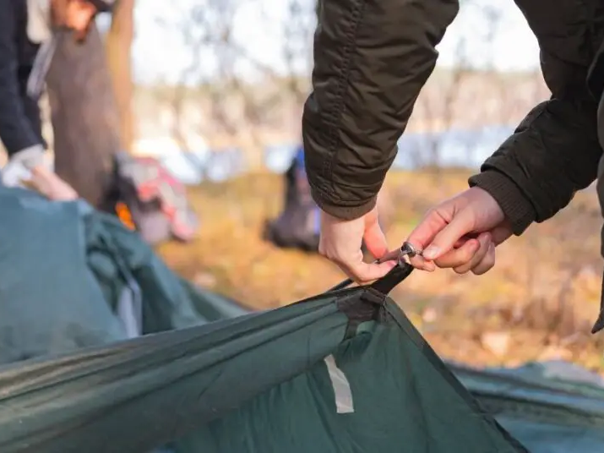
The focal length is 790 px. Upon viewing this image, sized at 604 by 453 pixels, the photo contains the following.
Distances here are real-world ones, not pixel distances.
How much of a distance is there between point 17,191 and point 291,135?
3.12m

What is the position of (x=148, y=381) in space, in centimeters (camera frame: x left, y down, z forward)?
(22, 22, 110)

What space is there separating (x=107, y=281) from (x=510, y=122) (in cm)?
343

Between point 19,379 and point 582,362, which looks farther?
point 582,362

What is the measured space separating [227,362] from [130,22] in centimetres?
392

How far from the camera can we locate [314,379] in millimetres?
1202

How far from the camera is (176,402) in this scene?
1.11 meters

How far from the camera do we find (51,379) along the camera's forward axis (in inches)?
41.7

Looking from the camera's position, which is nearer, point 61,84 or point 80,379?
point 80,379

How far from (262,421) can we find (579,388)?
0.80 meters

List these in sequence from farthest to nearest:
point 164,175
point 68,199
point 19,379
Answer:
point 164,175 → point 68,199 → point 19,379

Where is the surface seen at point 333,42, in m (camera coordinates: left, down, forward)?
(-0.03, -0.16, 0.70)

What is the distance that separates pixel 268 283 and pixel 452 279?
769 mm

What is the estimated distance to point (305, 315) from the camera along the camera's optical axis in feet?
3.85

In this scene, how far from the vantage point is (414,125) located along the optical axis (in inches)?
178

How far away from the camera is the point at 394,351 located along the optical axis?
120 cm

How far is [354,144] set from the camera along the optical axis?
74 cm

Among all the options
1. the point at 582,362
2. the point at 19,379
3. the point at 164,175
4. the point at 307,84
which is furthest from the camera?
the point at 307,84

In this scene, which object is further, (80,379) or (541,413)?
(541,413)

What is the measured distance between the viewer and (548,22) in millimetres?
809

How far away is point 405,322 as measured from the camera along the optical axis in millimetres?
1211

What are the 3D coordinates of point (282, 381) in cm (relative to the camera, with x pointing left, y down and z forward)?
(3, 23, 118)

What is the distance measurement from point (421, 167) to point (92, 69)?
198cm
